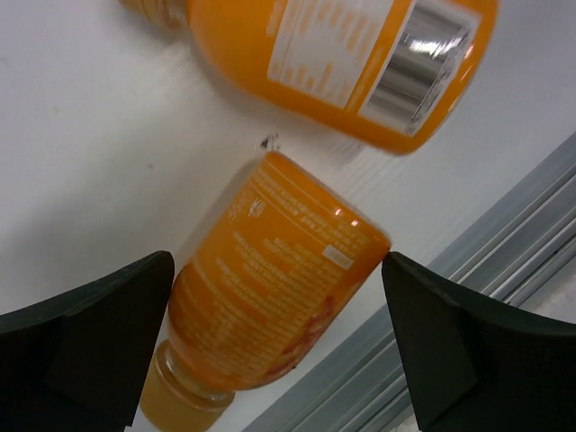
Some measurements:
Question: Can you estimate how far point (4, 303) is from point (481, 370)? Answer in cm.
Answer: Roughly 18.6 cm.

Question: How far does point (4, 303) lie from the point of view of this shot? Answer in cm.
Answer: Roughly 15.4 cm.

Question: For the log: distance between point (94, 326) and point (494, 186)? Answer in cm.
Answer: Roughly 20.6 cm.

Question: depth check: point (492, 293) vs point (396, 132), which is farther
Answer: Point (492, 293).

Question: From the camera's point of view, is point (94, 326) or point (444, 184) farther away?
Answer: Point (444, 184).

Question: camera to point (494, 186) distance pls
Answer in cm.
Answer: Roughly 20.0 cm.

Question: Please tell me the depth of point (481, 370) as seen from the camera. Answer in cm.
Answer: Roughly 7.3 cm.

